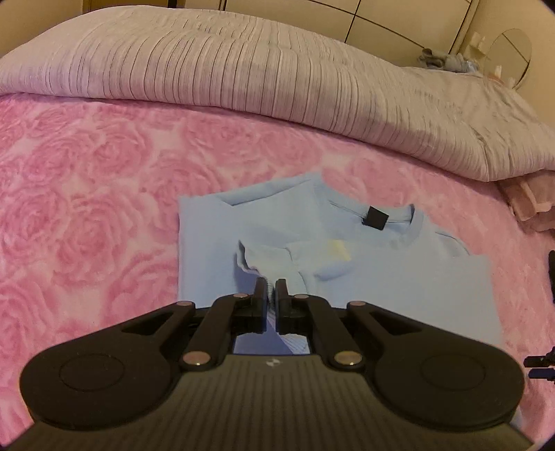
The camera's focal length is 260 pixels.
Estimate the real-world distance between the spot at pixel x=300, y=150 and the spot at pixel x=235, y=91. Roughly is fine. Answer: 14 centimeters
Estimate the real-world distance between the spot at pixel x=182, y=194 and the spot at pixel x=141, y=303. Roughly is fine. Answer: 13 centimeters
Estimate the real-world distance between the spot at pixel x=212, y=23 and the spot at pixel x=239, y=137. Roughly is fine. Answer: 35 centimeters
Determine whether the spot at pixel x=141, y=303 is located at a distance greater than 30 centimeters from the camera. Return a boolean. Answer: False
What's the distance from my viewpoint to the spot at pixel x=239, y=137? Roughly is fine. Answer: 36 centimeters
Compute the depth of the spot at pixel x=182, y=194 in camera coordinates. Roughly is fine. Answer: 28 centimeters
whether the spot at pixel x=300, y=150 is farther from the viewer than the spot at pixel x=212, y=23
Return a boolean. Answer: False
